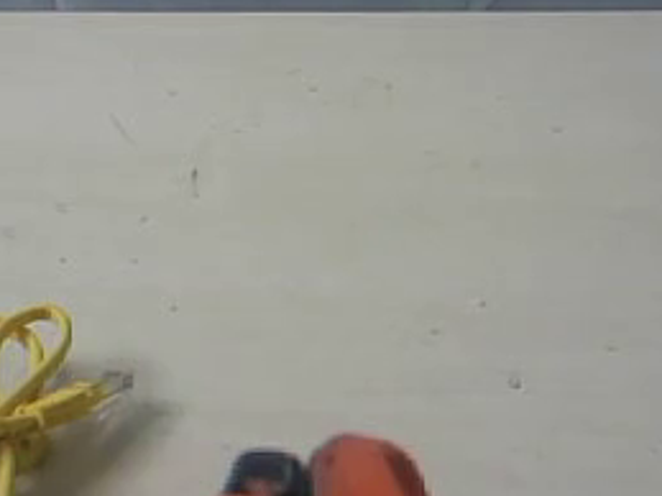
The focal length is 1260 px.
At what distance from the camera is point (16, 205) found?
52.4 cm

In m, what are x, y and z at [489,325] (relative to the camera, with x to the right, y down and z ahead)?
(0.056, 0.028, 0.451)

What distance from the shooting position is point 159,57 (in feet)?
2.112

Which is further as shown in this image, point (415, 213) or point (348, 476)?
point (415, 213)

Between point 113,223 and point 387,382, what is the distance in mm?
147

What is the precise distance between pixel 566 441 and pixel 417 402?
49 mm

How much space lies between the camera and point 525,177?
21.11 inches

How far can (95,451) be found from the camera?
0.399 m

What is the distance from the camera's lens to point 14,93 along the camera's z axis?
61.0 centimetres

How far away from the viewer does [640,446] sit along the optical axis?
1.309ft

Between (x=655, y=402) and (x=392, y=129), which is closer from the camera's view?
(x=655, y=402)

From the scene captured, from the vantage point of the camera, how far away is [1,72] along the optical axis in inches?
24.76

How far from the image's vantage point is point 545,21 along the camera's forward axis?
0.674 meters

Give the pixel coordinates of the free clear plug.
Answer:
(106, 389)

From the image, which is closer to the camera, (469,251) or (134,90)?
(469,251)

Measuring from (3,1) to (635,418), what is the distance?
521 millimetres

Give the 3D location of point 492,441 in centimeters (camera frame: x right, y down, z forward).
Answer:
(5.1, 6.1, 40.1)

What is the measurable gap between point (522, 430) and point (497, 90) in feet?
0.794
